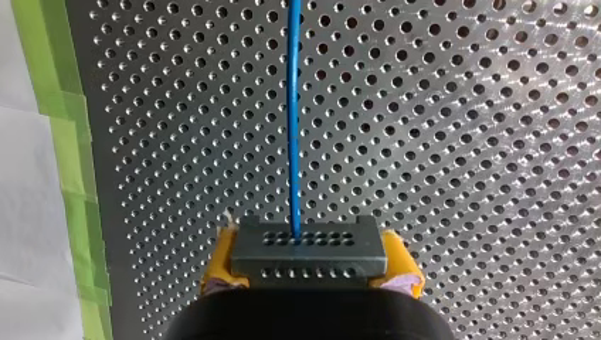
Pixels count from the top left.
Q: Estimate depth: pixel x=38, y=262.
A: 506 millimeters.
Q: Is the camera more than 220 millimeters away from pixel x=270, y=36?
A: Yes.
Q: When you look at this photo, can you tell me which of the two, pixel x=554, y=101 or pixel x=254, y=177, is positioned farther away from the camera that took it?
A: Pixel x=254, y=177.
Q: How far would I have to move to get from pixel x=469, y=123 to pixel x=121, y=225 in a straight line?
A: 354 millimeters.
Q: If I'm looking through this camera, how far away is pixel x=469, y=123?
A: 337 millimeters.
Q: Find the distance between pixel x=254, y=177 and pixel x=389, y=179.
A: 122 millimeters.
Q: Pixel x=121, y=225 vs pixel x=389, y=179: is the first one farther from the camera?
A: Yes.
